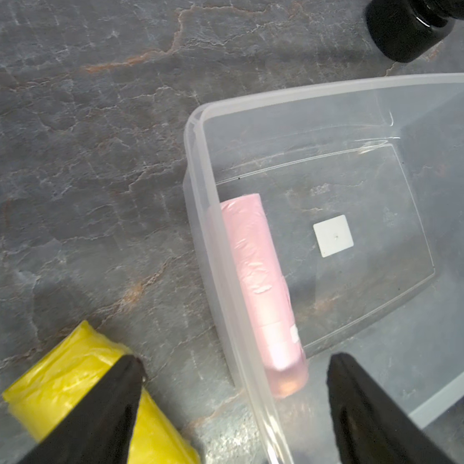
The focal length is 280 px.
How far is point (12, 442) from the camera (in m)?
0.168
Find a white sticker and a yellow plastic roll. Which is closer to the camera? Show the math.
White sticker: at (333, 237), depth ~ 27.3 cm
Yellow plastic roll: at (42, 397), depth ~ 13.9 cm
Compare the depths: 13.9 < 27.3
Closer to the camera: yellow plastic roll
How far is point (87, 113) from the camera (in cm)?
21.7
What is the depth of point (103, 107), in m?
0.221
